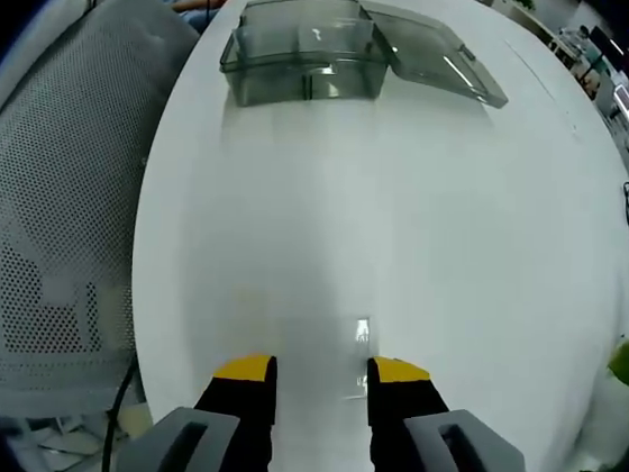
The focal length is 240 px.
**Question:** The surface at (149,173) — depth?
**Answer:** 14.9 cm

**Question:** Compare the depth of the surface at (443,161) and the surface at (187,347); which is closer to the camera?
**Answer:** the surface at (187,347)

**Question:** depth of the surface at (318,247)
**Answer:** 13.1 cm

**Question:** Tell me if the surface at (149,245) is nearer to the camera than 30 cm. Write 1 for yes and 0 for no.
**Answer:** 1

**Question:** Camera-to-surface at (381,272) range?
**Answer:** 12.7 cm

